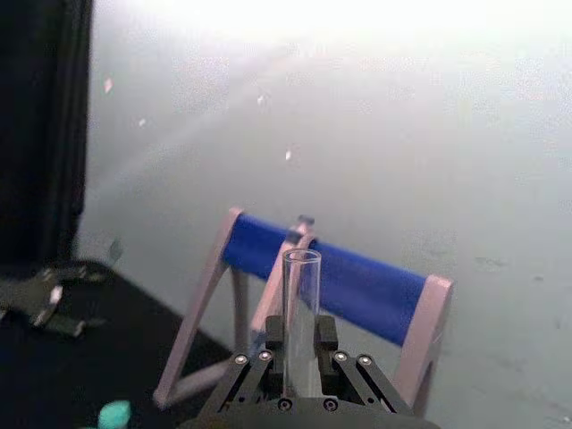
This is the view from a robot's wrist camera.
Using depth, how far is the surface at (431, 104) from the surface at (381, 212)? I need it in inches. Straight line: 5.8 inches.
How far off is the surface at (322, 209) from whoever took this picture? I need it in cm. 52.0 centimetres, roughly.
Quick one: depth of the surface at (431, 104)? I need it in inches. Estimated at 16.8 inches.
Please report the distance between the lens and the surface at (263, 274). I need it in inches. It's about 16.9 inches away.
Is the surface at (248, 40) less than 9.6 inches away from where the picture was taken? Nope.
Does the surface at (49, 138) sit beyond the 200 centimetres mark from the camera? Nope.
